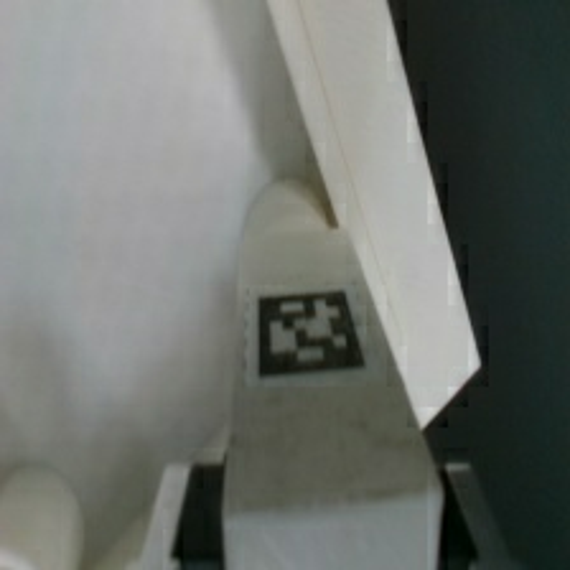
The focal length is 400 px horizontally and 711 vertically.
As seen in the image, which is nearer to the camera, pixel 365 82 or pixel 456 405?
pixel 365 82

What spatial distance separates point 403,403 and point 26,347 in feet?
0.445

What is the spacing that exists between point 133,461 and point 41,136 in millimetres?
73

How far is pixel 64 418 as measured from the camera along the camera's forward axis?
0.150m

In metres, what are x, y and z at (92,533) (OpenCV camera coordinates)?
(-0.078, 0.057, 0.161)

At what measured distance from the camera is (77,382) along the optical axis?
148mm

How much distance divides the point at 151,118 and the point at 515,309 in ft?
0.472

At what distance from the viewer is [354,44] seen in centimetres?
10.8

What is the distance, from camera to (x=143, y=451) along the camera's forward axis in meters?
0.156

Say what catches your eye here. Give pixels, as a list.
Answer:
- leg (311, 382)

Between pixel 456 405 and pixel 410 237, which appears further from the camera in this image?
pixel 456 405

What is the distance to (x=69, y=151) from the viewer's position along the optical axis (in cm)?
13.2

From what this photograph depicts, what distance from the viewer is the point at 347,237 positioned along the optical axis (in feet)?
0.374

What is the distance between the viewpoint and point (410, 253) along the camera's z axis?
0.400 ft

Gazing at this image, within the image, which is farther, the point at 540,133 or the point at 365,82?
the point at 540,133

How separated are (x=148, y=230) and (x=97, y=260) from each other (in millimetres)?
19

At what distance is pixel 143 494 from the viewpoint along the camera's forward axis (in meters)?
0.160

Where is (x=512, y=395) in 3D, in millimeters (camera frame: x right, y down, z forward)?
(94, 27, 170)
